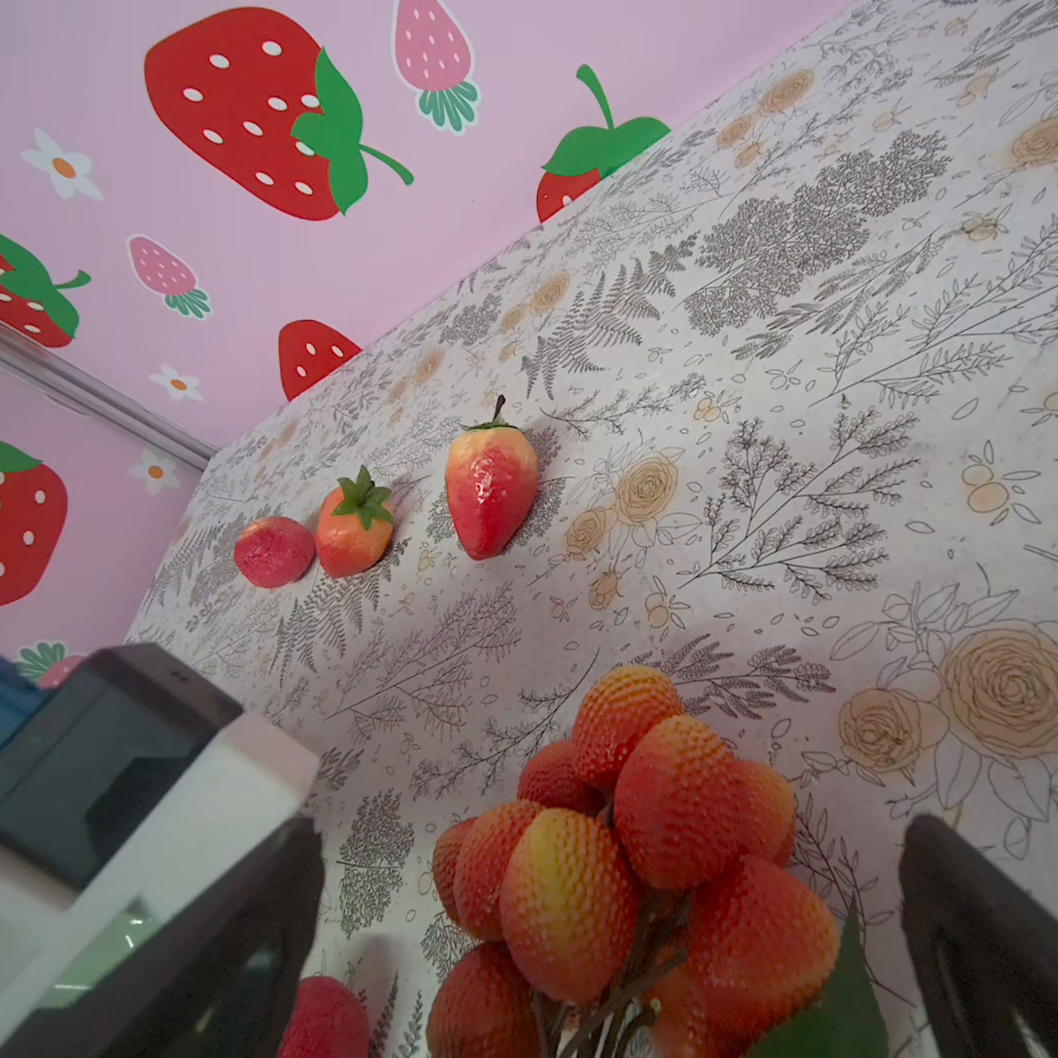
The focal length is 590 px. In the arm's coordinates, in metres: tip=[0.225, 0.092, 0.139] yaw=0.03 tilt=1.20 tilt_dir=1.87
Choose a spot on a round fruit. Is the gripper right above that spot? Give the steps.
Round fruit: at (677, 787)
Where the gripper would land: (786, 900)
Gap right in the picture: about -0.014 m
Gap up in the picture: about 0.021 m
Picture right, in the arm's axes = (cos(yaw), sin(yaw)) = (cos(0.03), sin(0.03)) = (1.000, 0.030)
Picture up, in the arm's axes = (-sin(yaw), cos(yaw)) = (-0.030, 1.000)
Move = gap right * picture right + gap up * picture up = -0.014 * (1.000, 0.030) + 0.021 * (-0.030, 1.000) = (-0.015, 0.021) m
New position = tip + move = (0.225, 0.092) + (-0.015, 0.021) = (0.210, 0.113) m
Distance to move = sqrt((-0.015)^2 + 0.021^2) = 0.026 m
Lined up (within 0.02 m)? 0.026 >= 0.02, so no
